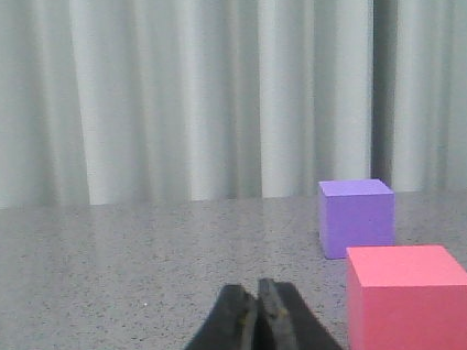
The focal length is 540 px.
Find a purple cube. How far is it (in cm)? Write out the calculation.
Pixel: (356, 216)
Edges: (320, 220), (394, 217)
Span in pixels = √((394 − 320)² + (220 − 217)²) = 74 px
True span ≈ 6.7 cm
Distance from the camera = focal length × true span ÷ span in pixels = 540 × 6.7 ÷ 74 = 48.9 cm
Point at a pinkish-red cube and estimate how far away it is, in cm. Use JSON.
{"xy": [411, 315], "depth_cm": 29.0}
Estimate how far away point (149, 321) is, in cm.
38.9
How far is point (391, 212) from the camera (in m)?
0.484
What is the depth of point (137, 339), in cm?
36.5
